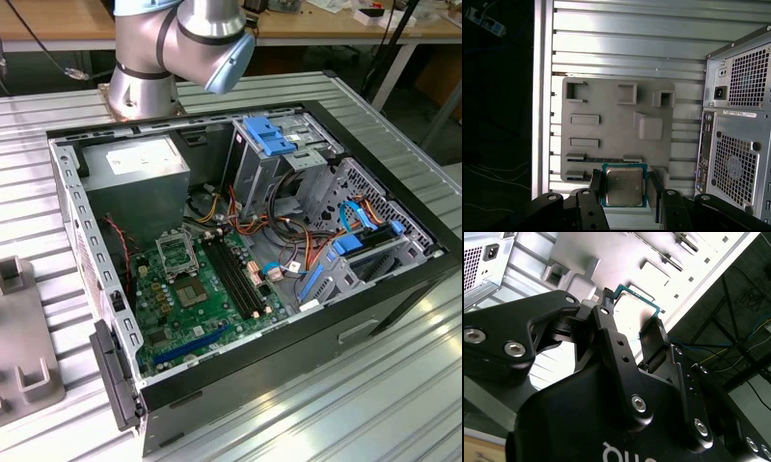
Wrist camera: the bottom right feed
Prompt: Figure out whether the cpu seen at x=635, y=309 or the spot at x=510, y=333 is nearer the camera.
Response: spot at x=510, y=333

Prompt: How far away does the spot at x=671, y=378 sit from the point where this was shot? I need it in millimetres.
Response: 103

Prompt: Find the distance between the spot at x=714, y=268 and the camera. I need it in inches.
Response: 13.7

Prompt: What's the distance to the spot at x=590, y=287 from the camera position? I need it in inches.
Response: 8.5

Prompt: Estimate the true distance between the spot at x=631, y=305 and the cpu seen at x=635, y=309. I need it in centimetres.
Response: 0.5

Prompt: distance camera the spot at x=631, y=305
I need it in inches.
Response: 5.7

